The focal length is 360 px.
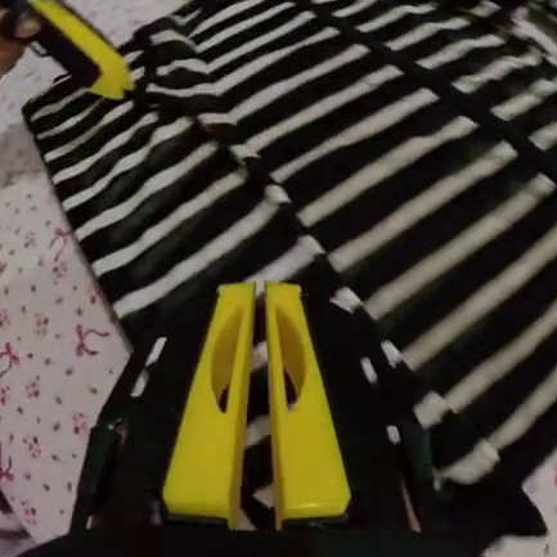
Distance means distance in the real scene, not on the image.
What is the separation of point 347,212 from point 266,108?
0.10 meters

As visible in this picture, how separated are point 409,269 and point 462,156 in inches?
3.35

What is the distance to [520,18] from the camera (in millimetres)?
245

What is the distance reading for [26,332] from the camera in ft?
0.71

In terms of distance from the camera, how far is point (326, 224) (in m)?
0.20

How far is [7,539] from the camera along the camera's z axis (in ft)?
0.54

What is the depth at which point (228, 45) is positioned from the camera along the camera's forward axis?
0.27 meters

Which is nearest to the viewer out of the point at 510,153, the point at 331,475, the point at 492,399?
the point at 331,475

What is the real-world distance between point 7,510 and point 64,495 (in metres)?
0.06

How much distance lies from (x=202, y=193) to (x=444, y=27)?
243mm

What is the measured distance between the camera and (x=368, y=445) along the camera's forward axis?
0.07m

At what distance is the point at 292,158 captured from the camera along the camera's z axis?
0.22 m

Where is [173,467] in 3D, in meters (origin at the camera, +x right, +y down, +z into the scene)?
(-0.020, 0.037, 0.062)

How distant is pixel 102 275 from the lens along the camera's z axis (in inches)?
8.27

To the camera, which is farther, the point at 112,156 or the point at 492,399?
the point at 112,156

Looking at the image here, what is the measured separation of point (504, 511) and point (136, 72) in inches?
15.84

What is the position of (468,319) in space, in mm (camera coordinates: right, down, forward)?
(97, 20, 170)

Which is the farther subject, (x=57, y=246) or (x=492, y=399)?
(x=57, y=246)

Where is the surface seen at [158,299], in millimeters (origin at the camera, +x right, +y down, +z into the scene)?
(-69, 12, 199)

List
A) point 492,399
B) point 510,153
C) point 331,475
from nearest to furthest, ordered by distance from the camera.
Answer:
point 331,475
point 492,399
point 510,153

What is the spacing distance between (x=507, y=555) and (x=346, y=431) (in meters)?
0.16

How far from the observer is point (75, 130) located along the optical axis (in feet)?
0.87

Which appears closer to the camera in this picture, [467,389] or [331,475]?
[331,475]
